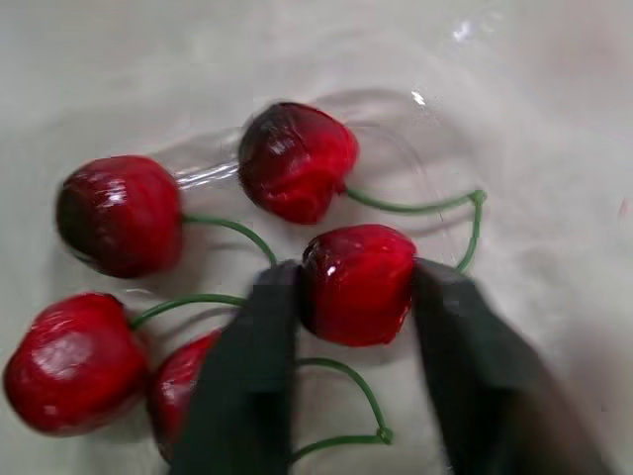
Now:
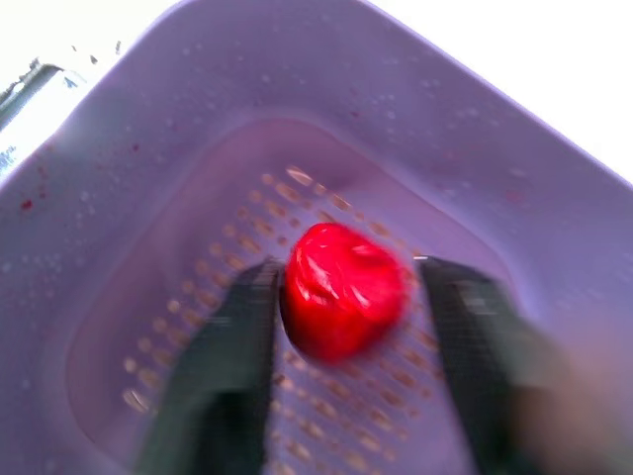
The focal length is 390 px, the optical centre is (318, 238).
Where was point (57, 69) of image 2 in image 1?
out of view
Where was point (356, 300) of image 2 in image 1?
moved
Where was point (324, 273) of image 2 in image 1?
moved
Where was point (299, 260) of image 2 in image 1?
moved
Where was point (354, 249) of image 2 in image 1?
moved
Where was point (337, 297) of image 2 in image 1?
moved
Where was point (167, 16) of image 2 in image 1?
out of view
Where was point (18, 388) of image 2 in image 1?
out of view
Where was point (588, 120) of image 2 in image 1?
out of view
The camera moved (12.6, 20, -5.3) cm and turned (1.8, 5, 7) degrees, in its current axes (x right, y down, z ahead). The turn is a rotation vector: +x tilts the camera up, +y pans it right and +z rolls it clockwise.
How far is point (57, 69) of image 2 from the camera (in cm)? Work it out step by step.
In image 1: out of view, so can't triangulate
Depth ≈ 15.0 cm
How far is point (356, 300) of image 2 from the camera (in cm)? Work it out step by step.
In image 1: it moved, so can't triangulate
Depth ≈ 7.8 cm
